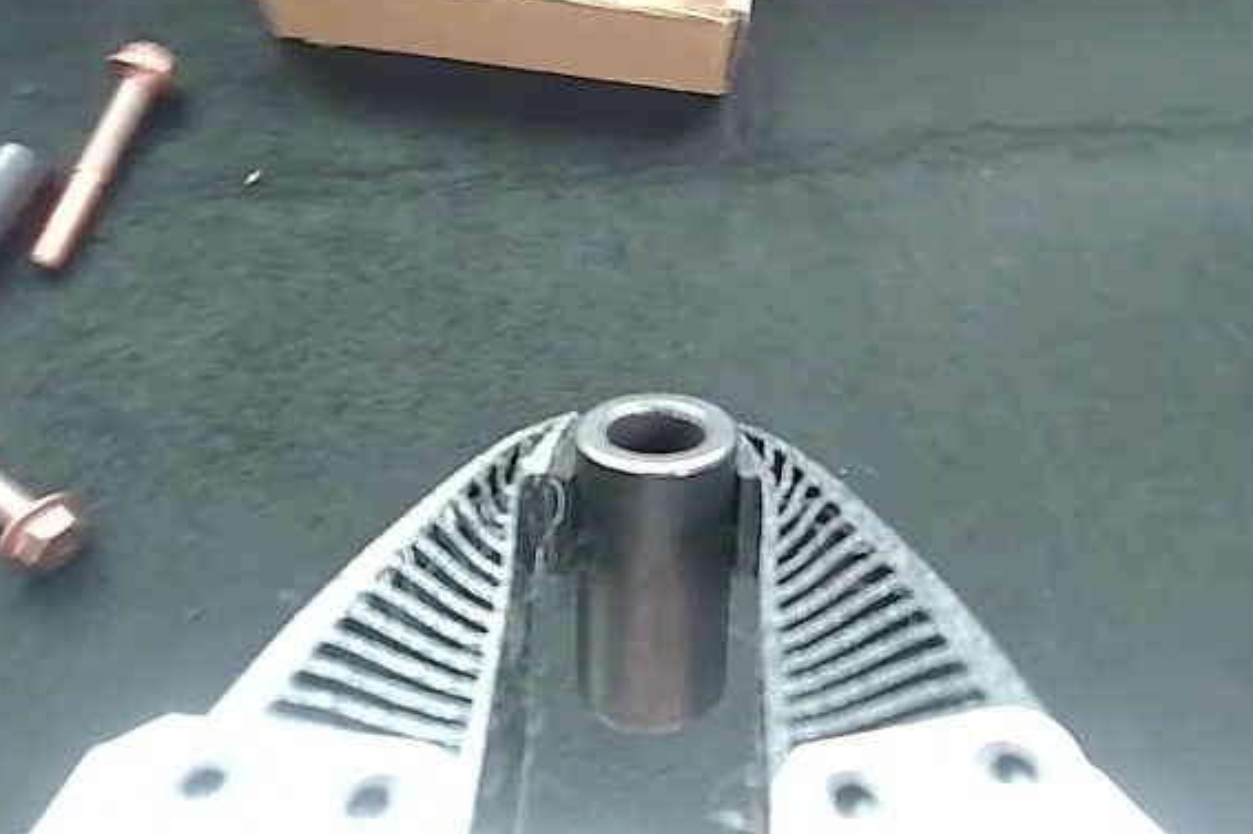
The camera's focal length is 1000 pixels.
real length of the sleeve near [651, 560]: 4.2 centimeters
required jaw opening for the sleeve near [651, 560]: 2.0 centimeters
